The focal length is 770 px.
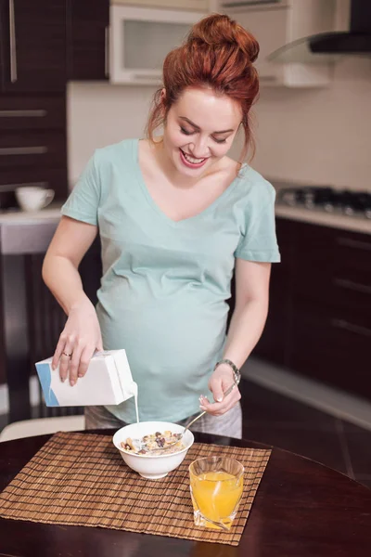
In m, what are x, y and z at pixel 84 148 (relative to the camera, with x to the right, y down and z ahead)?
(-0.57, -0.74, 4.35)

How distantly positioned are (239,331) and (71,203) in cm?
46

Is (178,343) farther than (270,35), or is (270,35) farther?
(270,35)

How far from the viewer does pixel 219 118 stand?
1.48 m

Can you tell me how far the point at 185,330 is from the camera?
1653 mm

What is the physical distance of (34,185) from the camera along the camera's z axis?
3994 mm

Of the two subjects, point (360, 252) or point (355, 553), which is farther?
point (360, 252)

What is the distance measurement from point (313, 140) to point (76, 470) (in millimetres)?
3165

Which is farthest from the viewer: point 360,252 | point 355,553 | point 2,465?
point 360,252

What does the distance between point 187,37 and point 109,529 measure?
93 cm

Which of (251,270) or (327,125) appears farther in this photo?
(327,125)

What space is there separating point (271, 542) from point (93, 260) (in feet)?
3.97

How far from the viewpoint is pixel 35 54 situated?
374cm

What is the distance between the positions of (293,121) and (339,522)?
11.1ft

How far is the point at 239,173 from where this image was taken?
67.6 inches

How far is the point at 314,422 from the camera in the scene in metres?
3.57

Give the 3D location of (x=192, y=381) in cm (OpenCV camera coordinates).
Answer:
(2, 23, 169)

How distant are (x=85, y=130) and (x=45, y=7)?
0.78m

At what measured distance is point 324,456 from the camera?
321 cm

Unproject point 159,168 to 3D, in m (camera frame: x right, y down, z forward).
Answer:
(-0.06, -0.25, 1.71)

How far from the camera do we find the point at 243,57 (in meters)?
1.45

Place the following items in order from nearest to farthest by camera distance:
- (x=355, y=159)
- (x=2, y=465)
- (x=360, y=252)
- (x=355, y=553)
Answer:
(x=355, y=553) < (x=2, y=465) < (x=360, y=252) < (x=355, y=159)

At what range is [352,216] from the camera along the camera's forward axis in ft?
11.8
